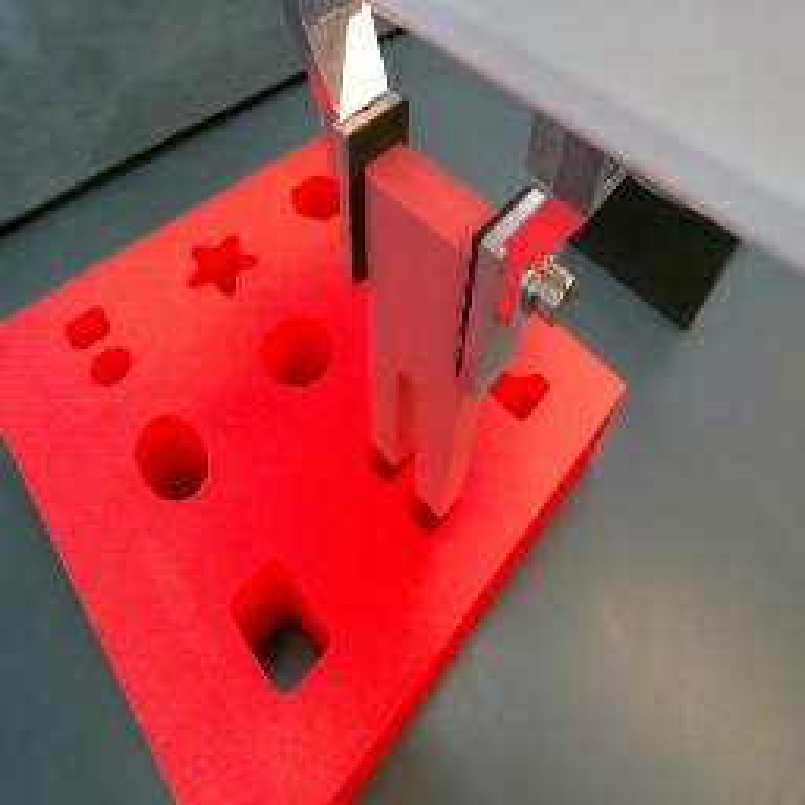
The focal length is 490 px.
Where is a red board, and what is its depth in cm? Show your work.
Position in the image: (187, 419)
Edge pixels: (32, 308), (461, 633)
Span in pixels = sqrt((461 - 32)**2 + (633 - 308)**2) = 538 px
Actual span ~ 23.6 cm
Depth = focal length * actual span / span in pixels = 490 * 23.6 / 538 = 21.5 cm
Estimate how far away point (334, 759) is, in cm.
16.1
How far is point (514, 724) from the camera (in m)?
0.214
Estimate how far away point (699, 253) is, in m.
0.309
